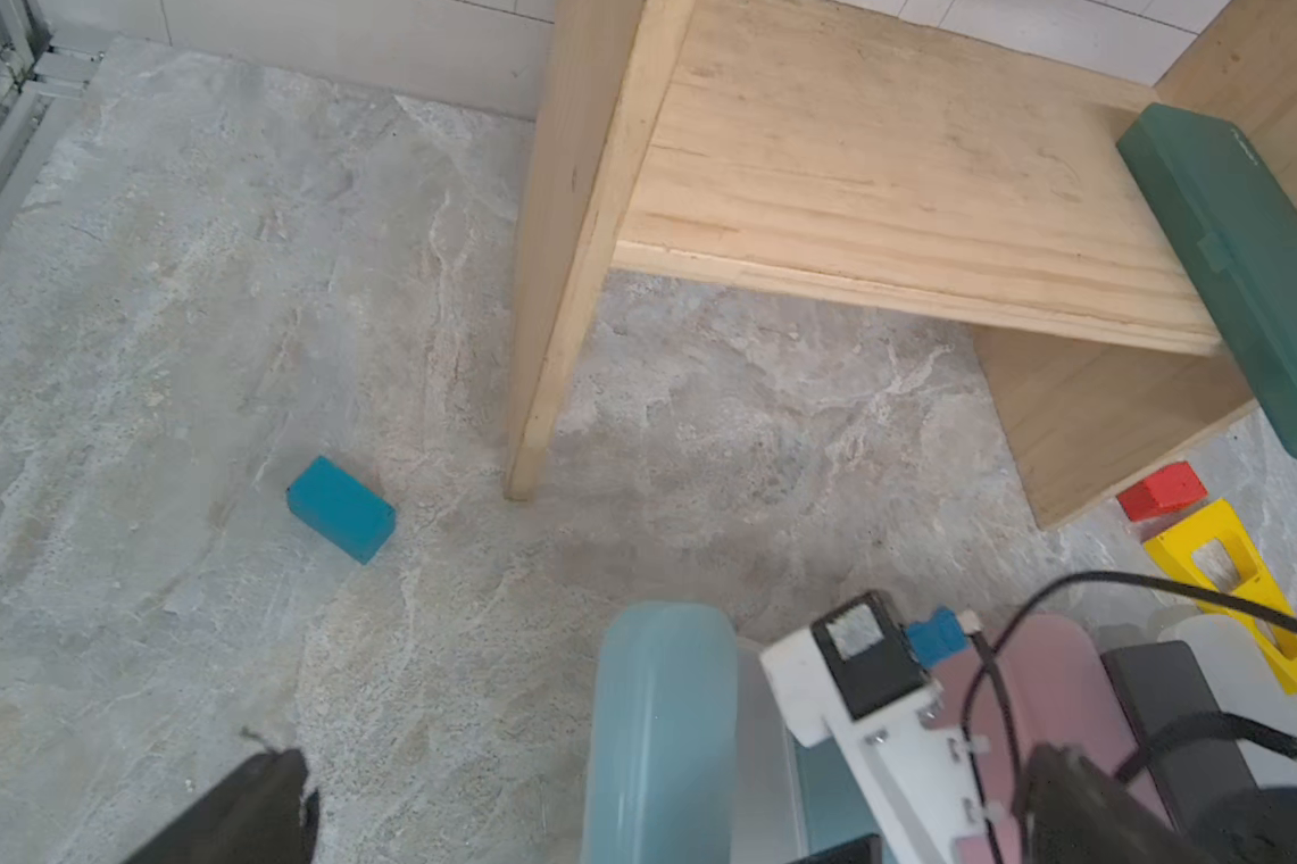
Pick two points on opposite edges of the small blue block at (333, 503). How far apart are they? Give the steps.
Actual span: about 5.4 cm
Edge pixels: (298, 478), (385, 540)
Span in the image = sqrt((385 - 298)^2 + (540 - 478)^2) = 107 px
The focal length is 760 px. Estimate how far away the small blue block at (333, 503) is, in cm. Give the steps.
Distance from the camera = focal length * actual span / span in the image = 760 * 5.4 / 107 = 38.4 cm
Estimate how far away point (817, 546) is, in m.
0.481
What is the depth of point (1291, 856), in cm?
14.7
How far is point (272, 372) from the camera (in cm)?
43.5
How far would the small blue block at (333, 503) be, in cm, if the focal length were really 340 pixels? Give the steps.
Distance from the camera = focal length * actual span / span in the image = 340 * 5.4 / 107 = 17.2 cm
